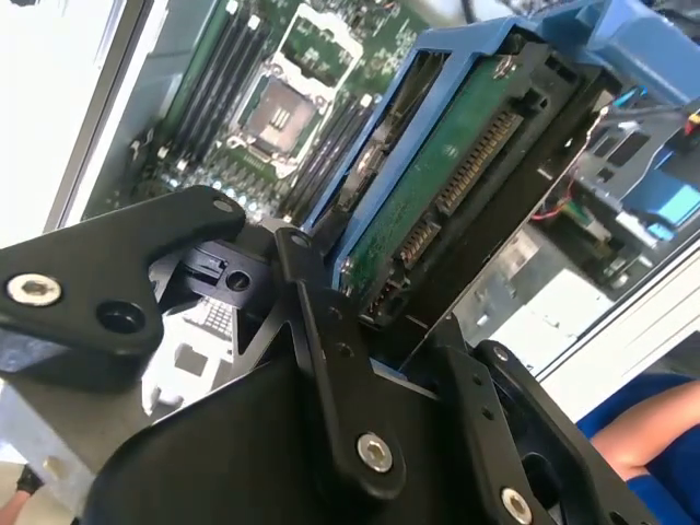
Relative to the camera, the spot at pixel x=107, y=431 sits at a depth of 6.1 centimeters.
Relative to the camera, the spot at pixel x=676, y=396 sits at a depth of 88.2 centimeters.
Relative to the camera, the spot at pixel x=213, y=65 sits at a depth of 40.2 centimeters.
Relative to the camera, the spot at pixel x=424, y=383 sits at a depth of 10.7 centimeters.
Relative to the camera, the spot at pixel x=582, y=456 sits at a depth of 9.2 centimeters.
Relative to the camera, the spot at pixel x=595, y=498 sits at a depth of 8.3 centimeters.
